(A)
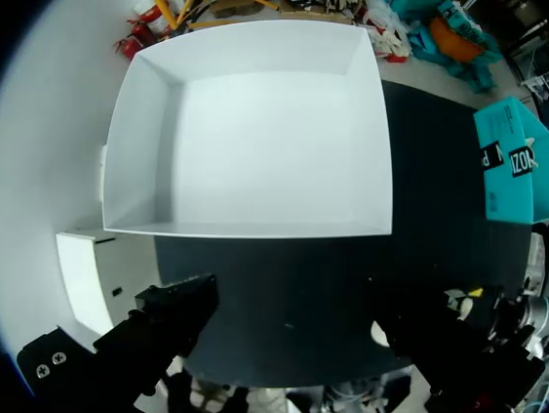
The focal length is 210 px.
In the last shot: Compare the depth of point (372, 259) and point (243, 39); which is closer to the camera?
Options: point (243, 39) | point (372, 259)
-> point (243, 39)
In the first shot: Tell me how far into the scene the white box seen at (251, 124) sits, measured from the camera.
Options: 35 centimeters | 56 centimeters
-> 35 centimeters
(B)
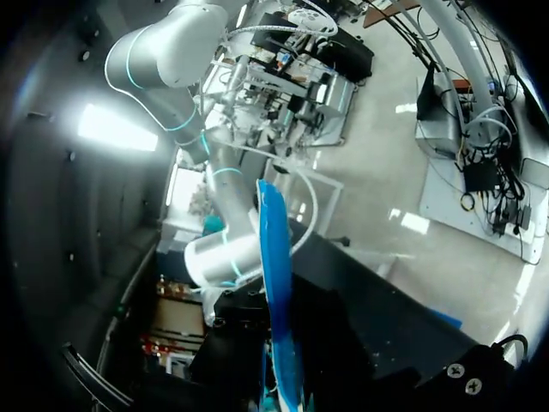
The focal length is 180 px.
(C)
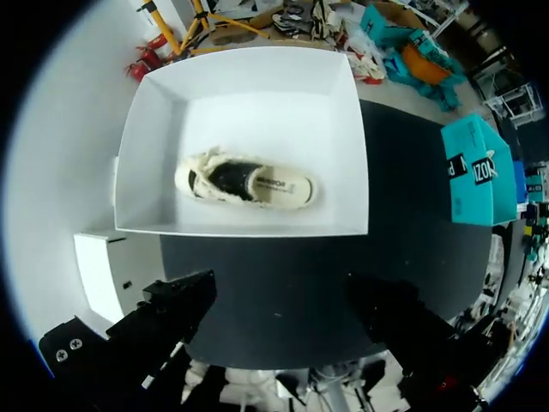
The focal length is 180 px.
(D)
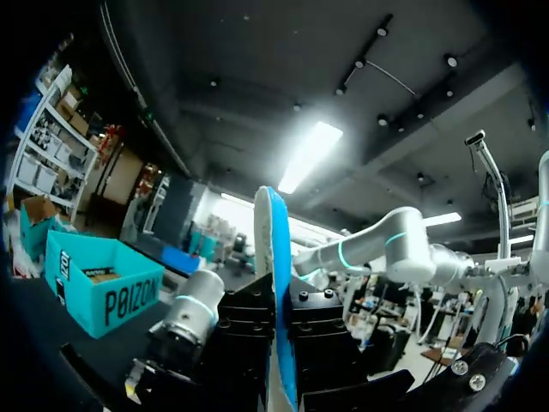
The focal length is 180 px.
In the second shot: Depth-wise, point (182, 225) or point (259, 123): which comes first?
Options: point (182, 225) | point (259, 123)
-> point (259, 123)
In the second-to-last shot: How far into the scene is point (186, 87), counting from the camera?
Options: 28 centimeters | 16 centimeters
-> 28 centimeters
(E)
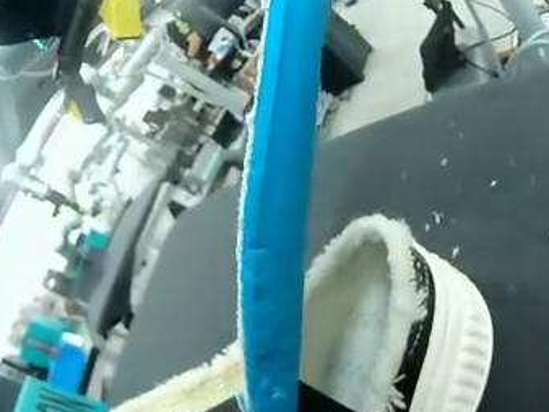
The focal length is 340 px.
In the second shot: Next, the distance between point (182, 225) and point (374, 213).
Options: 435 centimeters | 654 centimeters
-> 654 centimeters
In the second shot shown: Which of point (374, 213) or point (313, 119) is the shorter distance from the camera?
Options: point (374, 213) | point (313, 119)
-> point (374, 213)
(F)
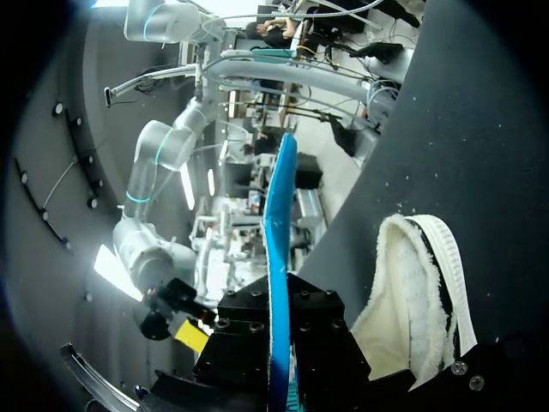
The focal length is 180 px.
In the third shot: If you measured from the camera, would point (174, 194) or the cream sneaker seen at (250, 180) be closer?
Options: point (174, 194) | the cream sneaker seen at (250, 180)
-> the cream sneaker seen at (250, 180)
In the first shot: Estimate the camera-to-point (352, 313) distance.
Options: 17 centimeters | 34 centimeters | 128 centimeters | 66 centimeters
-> 34 centimeters
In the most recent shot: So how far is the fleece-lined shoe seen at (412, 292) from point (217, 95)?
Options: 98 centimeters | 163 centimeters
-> 98 centimeters
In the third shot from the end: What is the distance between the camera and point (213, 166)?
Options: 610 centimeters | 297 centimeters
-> 610 centimeters
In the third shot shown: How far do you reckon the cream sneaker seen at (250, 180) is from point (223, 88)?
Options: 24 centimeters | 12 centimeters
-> 24 centimeters
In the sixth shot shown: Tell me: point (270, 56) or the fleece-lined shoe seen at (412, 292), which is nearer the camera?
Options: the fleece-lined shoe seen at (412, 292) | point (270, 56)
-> the fleece-lined shoe seen at (412, 292)
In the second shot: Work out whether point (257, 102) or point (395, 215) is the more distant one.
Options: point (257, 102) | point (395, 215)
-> point (257, 102)
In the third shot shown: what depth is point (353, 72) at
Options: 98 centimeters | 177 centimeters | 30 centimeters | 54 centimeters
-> 98 centimeters
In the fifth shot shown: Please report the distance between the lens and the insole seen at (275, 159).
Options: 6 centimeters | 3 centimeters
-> 6 centimeters
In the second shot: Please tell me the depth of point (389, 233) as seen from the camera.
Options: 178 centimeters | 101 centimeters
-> 101 centimeters
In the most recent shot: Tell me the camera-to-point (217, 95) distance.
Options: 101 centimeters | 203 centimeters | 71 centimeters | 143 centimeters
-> 71 centimeters
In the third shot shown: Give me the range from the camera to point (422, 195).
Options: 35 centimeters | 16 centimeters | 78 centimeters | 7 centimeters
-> 35 centimeters
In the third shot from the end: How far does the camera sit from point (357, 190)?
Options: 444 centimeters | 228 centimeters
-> 444 centimeters
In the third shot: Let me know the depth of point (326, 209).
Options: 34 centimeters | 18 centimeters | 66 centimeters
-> 34 centimeters
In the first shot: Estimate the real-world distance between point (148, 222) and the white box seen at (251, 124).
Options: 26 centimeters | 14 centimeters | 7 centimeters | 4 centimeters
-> 26 centimeters
